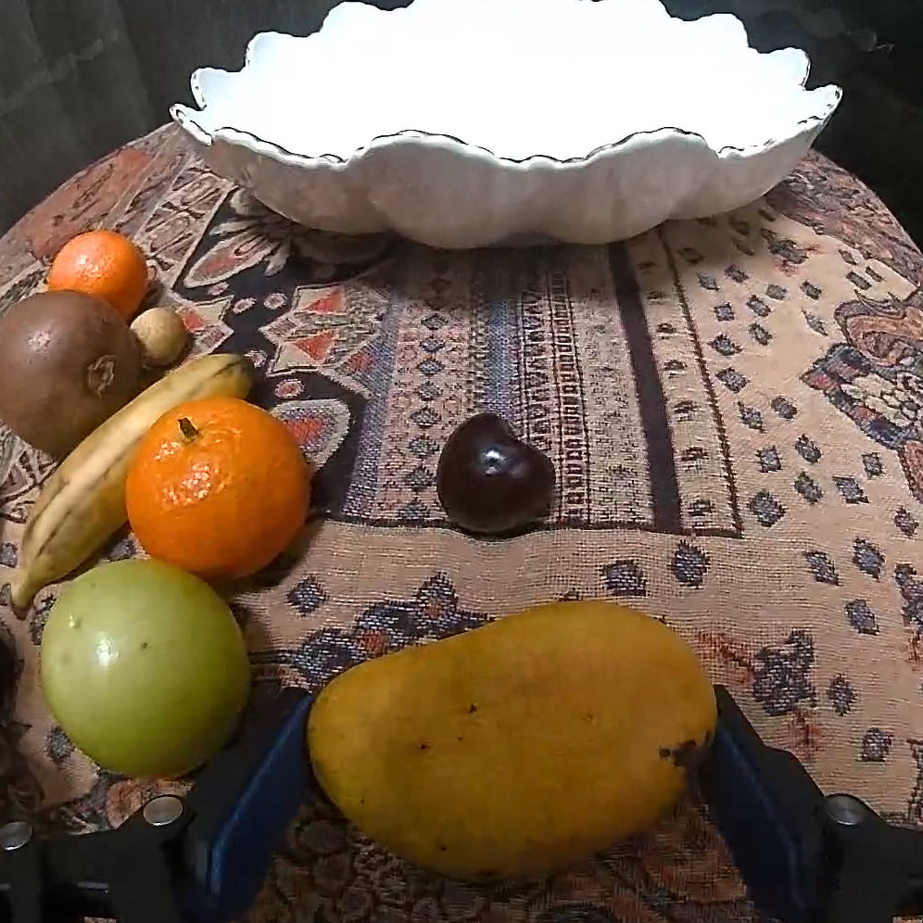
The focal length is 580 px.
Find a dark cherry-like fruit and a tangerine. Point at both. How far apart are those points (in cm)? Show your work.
Dark cherry-like fruit: pixel (494, 474), depth ≈ 12.8 cm
Tangerine: pixel (215, 483), depth ≈ 11.4 cm
Difference across the image ≈ 6.1 cm
Depth difference = 12.8 − 11.4 = 1.4 cm
Distance = √(difference across the image² + depth difference²) = √(6.1² + 1.4²) = 6.3 cm
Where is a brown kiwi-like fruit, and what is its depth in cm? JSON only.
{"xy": [59, 367], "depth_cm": 12.8}
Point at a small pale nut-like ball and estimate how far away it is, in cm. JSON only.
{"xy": [161, 336], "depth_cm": 16.5}
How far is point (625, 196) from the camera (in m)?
0.134
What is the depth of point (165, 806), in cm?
7.0
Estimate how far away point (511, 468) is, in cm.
12.8
